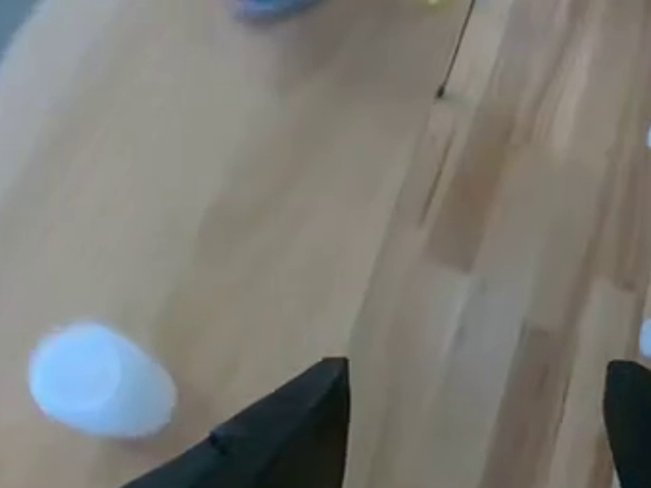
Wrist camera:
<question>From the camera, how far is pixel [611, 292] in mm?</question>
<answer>432</answer>
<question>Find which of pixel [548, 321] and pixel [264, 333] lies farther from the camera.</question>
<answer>pixel [548, 321]</answer>
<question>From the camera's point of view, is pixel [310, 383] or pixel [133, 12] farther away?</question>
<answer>pixel [133, 12]</answer>
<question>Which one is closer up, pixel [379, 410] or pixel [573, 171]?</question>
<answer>pixel [379, 410]</answer>
